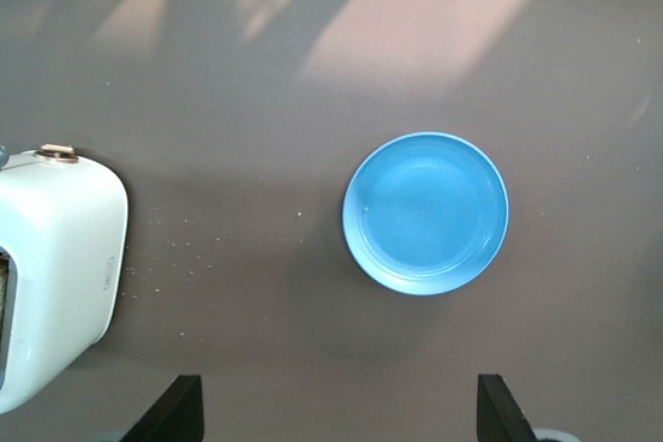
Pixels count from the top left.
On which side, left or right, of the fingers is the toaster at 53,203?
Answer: Left
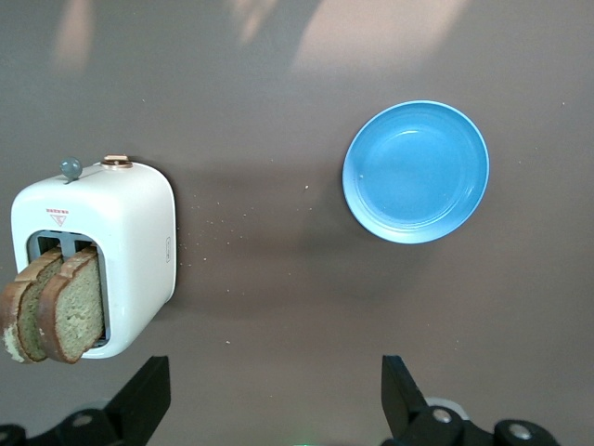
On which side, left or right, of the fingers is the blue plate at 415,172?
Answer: Right
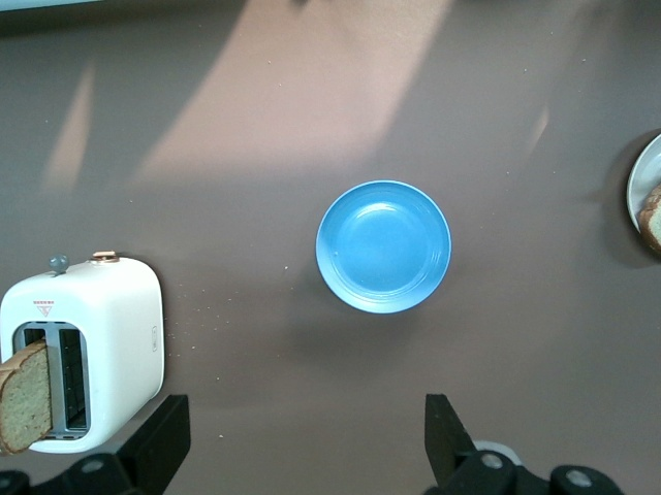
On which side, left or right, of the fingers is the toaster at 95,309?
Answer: Left
